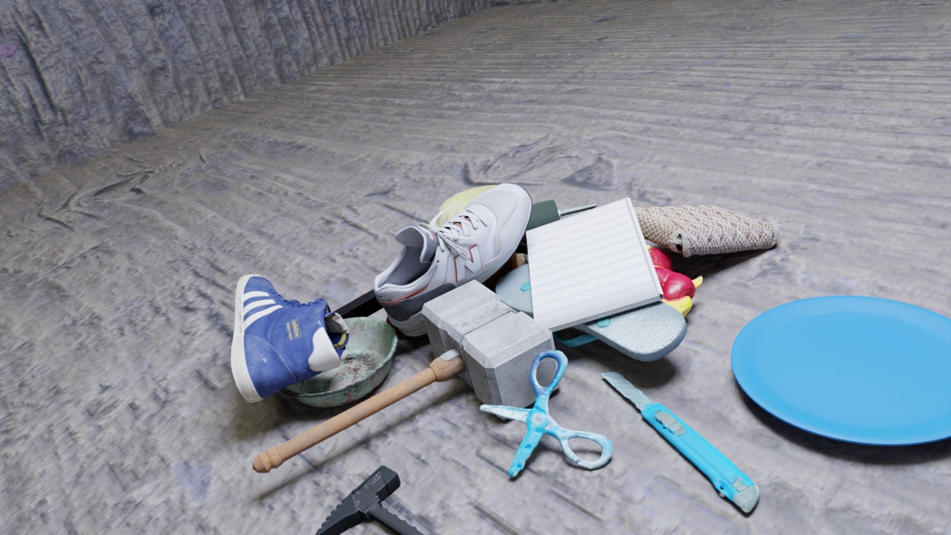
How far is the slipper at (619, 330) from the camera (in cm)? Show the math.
Opposite edges: (510, 271), (680, 342)
Actual size across the line of sight ≈ 21.6 cm
Apparent size = √((680 − 510)² + (342 − 271)²) = 184 px
Focal length ≈ 680 px
Depth = focal length × actual size ÷ apparent size = 680 × 21.6 ÷ 184 = 79.8 cm
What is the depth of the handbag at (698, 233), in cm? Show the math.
Opposite edges: (642, 233), (776, 228)
Actual size across the line of sight ≈ 17.6 cm
Apparent size = √((776 − 642)² + (233 − 228)²) = 134 px
Depth = focal length × actual size ÷ apparent size = 680 × 17.6 ÷ 134 = 89.3 cm
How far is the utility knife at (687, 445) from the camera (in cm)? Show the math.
Opposite edges: (609, 372), (757, 505)
Actual size across the line of sight ≈ 18.9 cm
Apparent size = √((757 − 609)² + (505 − 372)²) = 199 px
Depth = focal length × actual size ÷ apparent size = 680 × 18.9 ÷ 199 = 64.6 cm
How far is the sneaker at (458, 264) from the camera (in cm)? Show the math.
Opposite edges: (382, 308), (522, 187)
Actual size across the line of sight ≈ 22.3 cm
Apparent size = √((522 − 382)² + (308 − 187)²) = 185 px
Depth = focal length × actual size ÷ apparent size = 680 × 22.3 ÷ 185 = 82.0 cm
